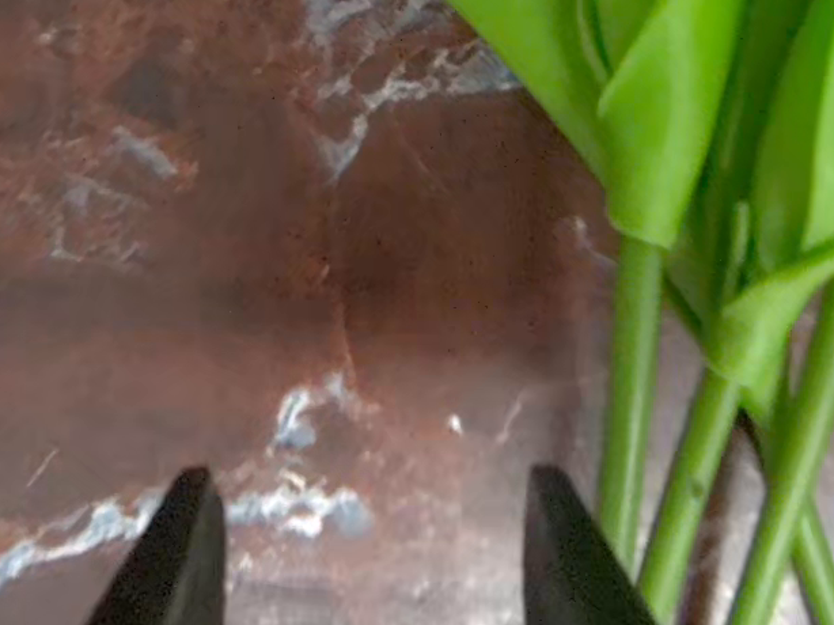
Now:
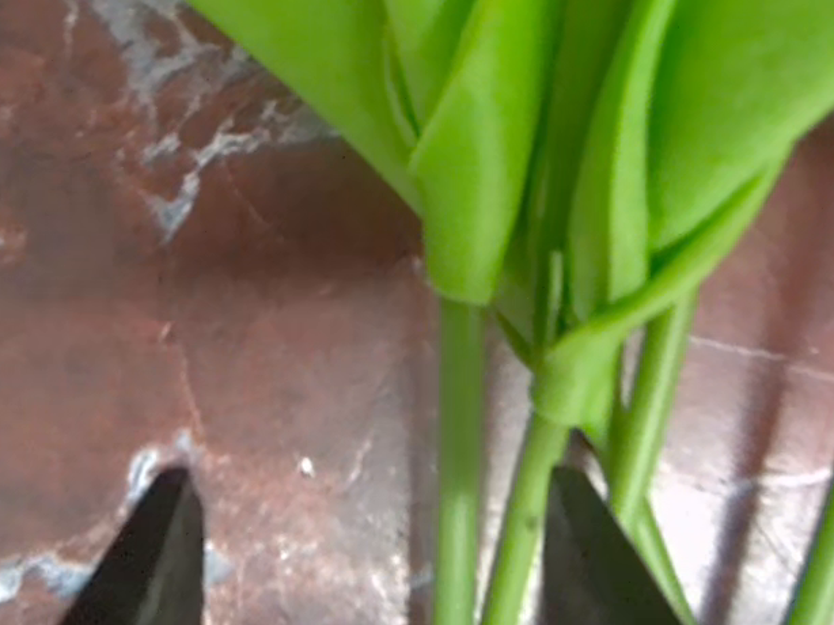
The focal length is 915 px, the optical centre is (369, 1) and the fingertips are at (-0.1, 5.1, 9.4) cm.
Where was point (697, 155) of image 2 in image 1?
out of view
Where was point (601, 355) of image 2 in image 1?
[782, 315]
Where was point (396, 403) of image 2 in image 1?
[548, 368]
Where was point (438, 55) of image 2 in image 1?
out of view
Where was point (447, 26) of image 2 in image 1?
out of view
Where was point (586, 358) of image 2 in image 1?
[770, 311]
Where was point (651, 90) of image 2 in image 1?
out of view
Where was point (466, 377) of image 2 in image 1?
[638, 327]
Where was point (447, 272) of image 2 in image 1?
[631, 211]
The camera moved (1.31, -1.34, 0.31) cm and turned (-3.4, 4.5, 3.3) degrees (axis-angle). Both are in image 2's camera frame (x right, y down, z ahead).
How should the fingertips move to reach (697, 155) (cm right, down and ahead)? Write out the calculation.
Match in image 1: out of view, so can't triangulate
Depth ≈ 8.7 cm
Right of the camera = (x − centre x) × depth / focal length = (697 − 369) × 8.7 / 915 = 3.1 cm
Down from the camera = (y − centre y) × depth / focal length = (155 − 1) × 8.7 / 915 = 1.5 cm
From the fingertips = (right, down, depth) − fingertips = (3.1, 1.5, 8.7) − (-0.1, 5.1, 9.4) = (3.2, -3.6, -0.7) cm
Between the fingers? no
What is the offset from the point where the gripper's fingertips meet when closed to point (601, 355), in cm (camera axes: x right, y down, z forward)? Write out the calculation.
Match in image 1: (782, 315)
Lens distortion: small
Without the rotation = (782, 315) rotated by (3.4, -4.5, -3.3) degrees = (707, 226)
Disparity in y = 226 − 355 = -129 px
Pixels from centre = 226 − 1 = 225 px
Depth = (focal length × move down − pixels from centre × move ahead) / disparity = (915 × (-1.34) − 225 × 0.31) / (-129) = (-1226.1 − 69.75) / (-129) = -1295.85 / (-129) = 10.0 cm
Right of the camera ≈ 2.6 cm
Down from the camera ≈ 3.6 cm
From the fingertips = (right, down, depth) − fingertips = (2.6, 3.6, 10.0) − (-0.1, 5.1, 9.4) = (2.7, -1.5, 0.6) cm
Between the fingers? maybe
